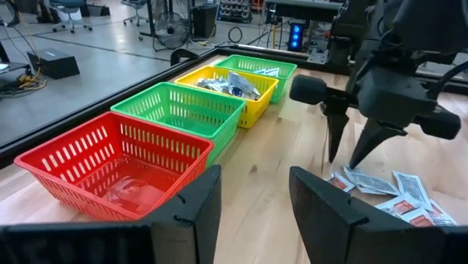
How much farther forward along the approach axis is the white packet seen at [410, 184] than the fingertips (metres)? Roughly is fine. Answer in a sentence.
Along the tool axis, the white packet seen at [410, 184] sits beyond the tool tip by 0.18 metres.
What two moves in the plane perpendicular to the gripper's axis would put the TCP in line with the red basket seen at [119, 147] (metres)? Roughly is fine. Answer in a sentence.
To line the gripper up with the red basket seen at [119, 147] in its own frame, it should move 0.17 metres left and 0.07 metres down.
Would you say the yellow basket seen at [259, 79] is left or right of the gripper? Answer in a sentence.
To center on the yellow basket seen at [259, 79], the arm must translate right.
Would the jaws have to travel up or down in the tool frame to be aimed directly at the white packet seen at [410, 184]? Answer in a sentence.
To aim directly at the white packet seen at [410, 184], the end effector must shift, in its own frame, down.
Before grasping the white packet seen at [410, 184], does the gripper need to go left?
no
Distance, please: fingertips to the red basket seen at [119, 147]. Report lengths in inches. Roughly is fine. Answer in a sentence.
From the end effector fingertips to the red basket seen at [119, 147] it is 11 inches.
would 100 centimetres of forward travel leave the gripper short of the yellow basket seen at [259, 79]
no
